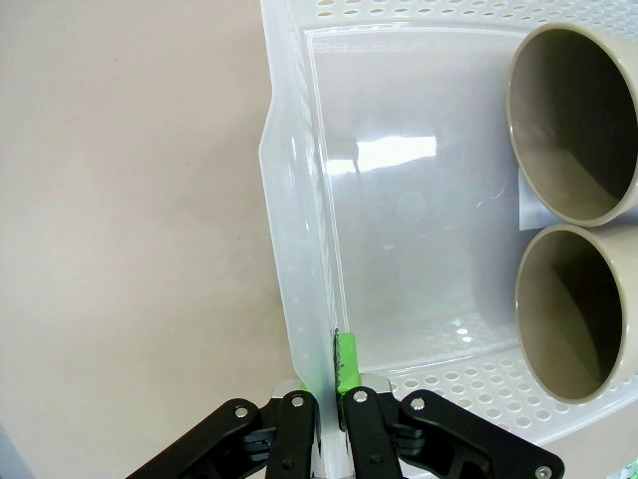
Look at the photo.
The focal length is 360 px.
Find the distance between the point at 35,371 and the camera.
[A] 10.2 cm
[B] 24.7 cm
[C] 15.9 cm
[B] 24.7 cm
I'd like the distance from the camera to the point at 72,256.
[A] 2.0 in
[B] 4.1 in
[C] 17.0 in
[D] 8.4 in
[D] 8.4 in
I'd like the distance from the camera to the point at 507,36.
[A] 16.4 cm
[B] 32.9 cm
[A] 16.4 cm
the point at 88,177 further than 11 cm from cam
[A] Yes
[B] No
[A] Yes
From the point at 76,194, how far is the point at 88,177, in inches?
0.6 in
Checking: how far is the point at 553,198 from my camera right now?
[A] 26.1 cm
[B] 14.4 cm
[B] 14.4 cm
